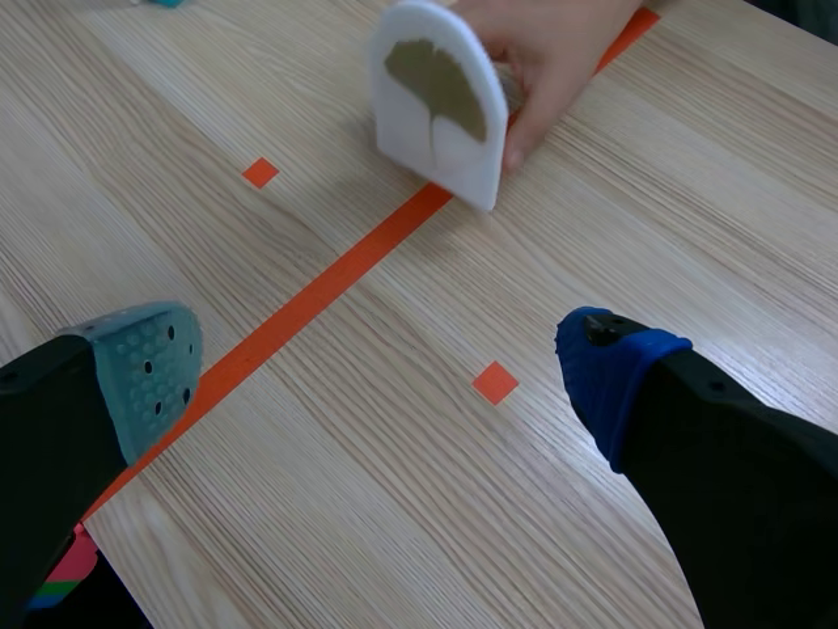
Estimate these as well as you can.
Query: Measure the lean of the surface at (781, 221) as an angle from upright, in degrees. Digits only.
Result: 90
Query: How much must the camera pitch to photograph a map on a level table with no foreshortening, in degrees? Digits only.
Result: 24
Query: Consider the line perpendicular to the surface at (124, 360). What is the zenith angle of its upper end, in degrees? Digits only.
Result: 87
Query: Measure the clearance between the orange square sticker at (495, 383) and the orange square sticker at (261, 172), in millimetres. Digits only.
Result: 198
